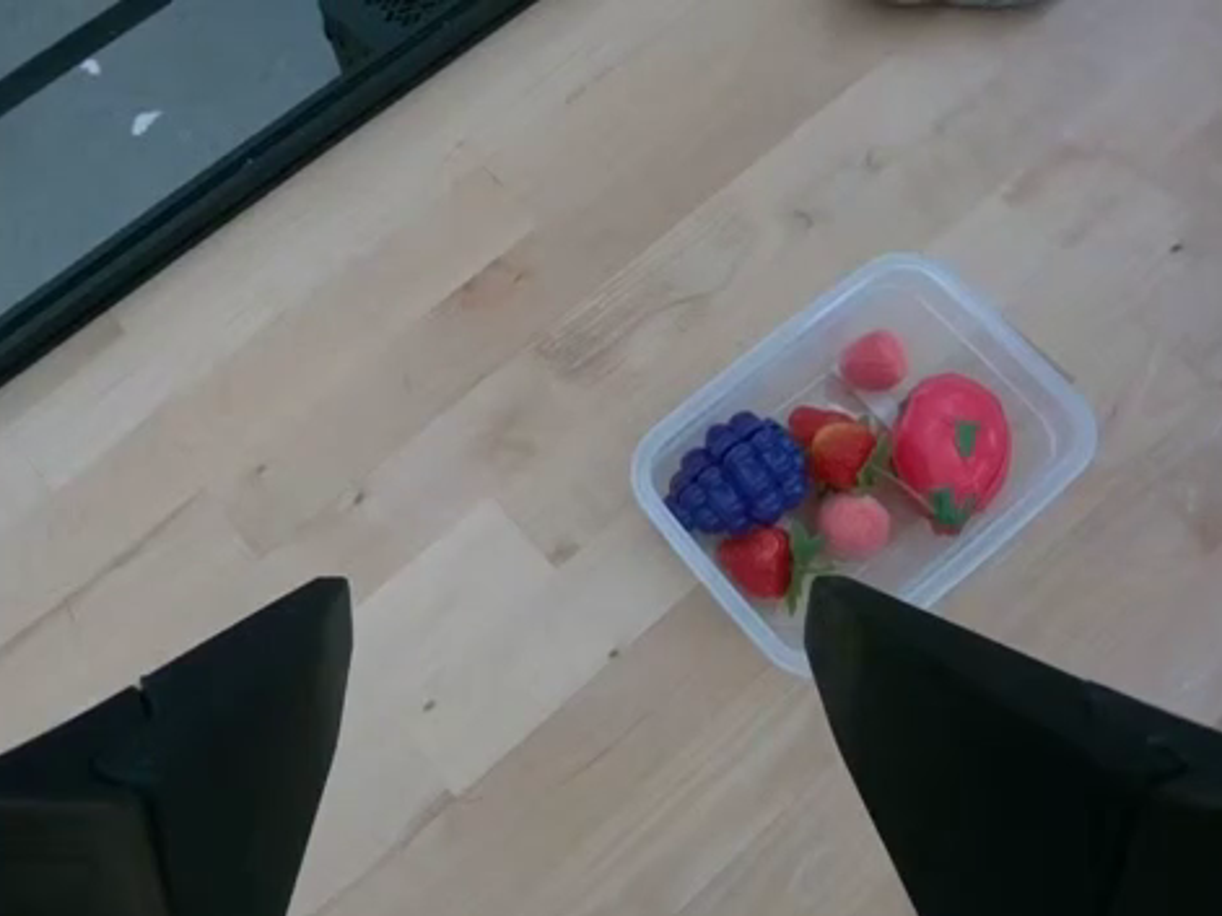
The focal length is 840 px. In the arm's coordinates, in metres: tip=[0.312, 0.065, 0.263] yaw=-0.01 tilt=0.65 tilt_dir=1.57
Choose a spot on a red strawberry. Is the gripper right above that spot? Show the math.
Red strawberry: at (847, 442)
Spot straight below the gripper: (539, 703)
Offset right in the image ≈ 0.130 m
Offset up in the image ≈ 0.103 m
Image right, in the arm's axes = (cos(yaw), sin(yaw)) = (cos(-0.01), sin(-0.01)) = (1.000, -0.010)
Image up, in the arm's axes = (-sin(yaw), cos(yaw)) = (0.010, 1.000)
Move = offset right * image right + offset up * image up = 0.130 * (1.000, -0.010) + 0.103 * (0.010, 1.000) = (0.131, 0.102) m
New position = tip + move = (0.312, 0.065) + (0.131, 0.102) = (0.443, 0.167) m
Distance to move = sqrt(0.131^2 + 0.102^2) = 0.166 m
Lined up (within 0.02 m)? 0.166 >= 0.02, so no
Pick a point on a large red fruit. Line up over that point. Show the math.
Large red fruit: at (950, 458)
Spot straight below the gripper: (539, 703)
Offset right in the image ≈ 0.169 m
Offset up in the image ≈ 0.095 m
Image right, in the arm's axes = (cos(yaw), sin(yaw)) = (cos(-0.01), sin(-0.01)) = (1.000, -0.010)
Image up, in the arm's axes = (-sin(yaw), cos(yaw)) = (0.010, 1.000)
Move = offset right * image right + offset up * image up = 0.169 * (1.000, -0.010) + 0.095 * (0.010, 1.000) = (0.170, 0.093) m
New position = tip + move = (0.312, 0.065) + (0.170, 0.093) = (0.482, 0.158) m
Distance to move = sqrt(0.170^2 + 0.093^2) = 0.194 m
Lined up before the move (within 0.02 m)? 0.194 >= 0.02, so no
